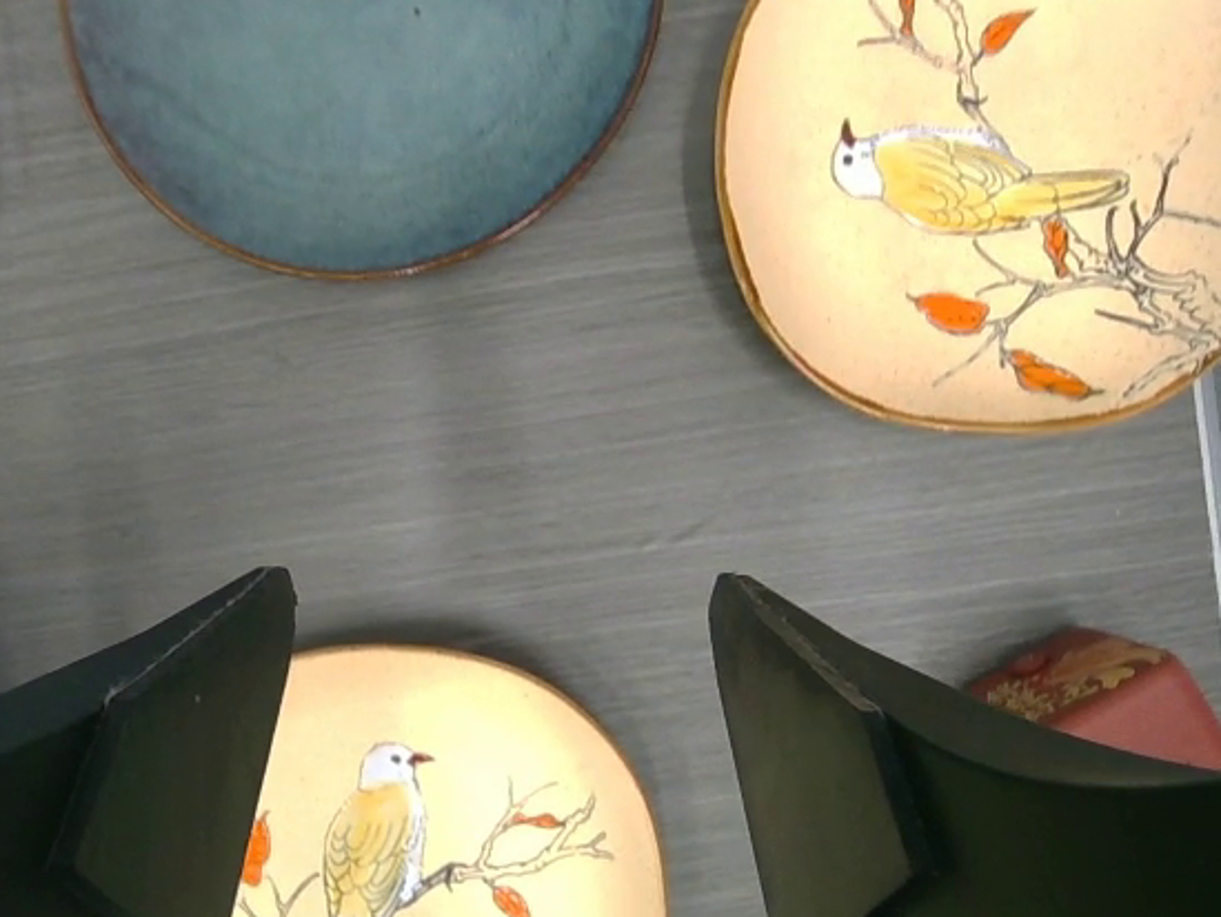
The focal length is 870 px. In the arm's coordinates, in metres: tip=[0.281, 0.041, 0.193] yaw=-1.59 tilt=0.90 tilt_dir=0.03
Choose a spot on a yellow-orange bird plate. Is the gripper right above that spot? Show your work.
Yellow-orange bird plate: pixel (453, 860)
Going straight down, the gripper lands at: (538, 541)
Offset right in the image ≈ -0.031 m
Offset up in the image ≈ -0.118 m
Image right, in the arm's axes = (cos(yaw), sin(yaw)) = (cos(-1.59), sin(-1.59)) = (-0.019, -1.000)
Image up, in the arm's axes = (-sin(yaw), cos(yaw)) = (1.000, -0.019)
Move = offset right × image right + offset up × image up = -0.031 × (-0.019, -1.000) + (-0.118) × (1.000, -0.019) = (-0.117, 0.033) m
Goal = tip + move = (0.281, 0.041) + (-0.117, 0.033) = (0.164, 0.074) m
Distance to move = √((-0.117)² + 0.033²) = 0.122 m
Lined up (within 0.02 m)? 0.122 ≥ 0.02, so no
